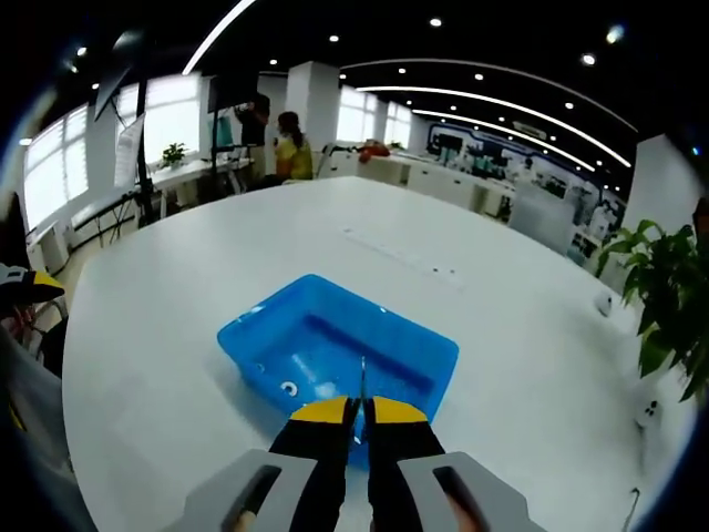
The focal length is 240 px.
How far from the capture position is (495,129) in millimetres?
3979

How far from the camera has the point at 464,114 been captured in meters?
4.23

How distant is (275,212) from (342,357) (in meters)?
0.46

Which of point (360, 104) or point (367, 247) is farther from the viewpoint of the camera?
point (360, 104)

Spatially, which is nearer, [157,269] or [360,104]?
[157,269]

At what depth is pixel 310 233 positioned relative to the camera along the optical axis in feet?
1.49

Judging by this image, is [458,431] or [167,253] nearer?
[458,431]

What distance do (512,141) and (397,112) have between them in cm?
305.4

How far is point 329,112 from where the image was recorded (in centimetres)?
321.8

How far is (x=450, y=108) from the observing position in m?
4.32

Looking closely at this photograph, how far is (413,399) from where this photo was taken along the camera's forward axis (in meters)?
0.19

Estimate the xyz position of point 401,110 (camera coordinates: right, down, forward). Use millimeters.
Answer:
(1185, -4606, 4935)

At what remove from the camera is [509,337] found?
264 millimetres

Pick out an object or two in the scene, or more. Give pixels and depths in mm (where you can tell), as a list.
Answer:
- tweezers [362, 378]
- blue container [382, 336]: 215 mm

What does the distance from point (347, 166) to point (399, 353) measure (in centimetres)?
323.1

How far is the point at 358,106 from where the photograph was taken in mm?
4496

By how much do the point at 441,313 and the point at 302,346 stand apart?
0.599ft

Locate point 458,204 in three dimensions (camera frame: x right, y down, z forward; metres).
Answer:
(1.082, -0.835, 2.246)
